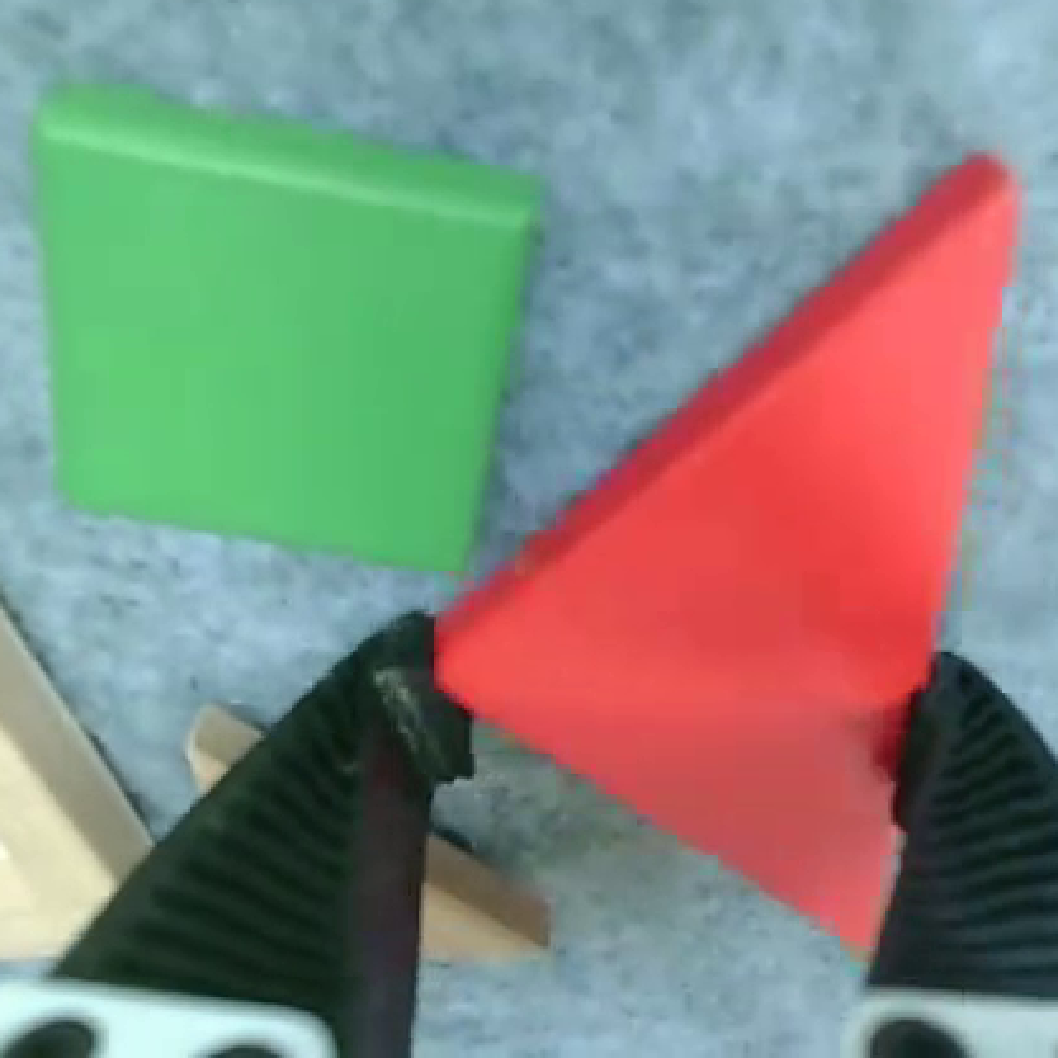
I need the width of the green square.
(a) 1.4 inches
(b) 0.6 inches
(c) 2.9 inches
a
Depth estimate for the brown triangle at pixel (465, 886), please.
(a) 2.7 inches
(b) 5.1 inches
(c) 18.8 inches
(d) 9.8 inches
b
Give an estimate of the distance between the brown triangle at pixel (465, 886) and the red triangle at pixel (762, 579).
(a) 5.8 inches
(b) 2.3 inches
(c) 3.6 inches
b
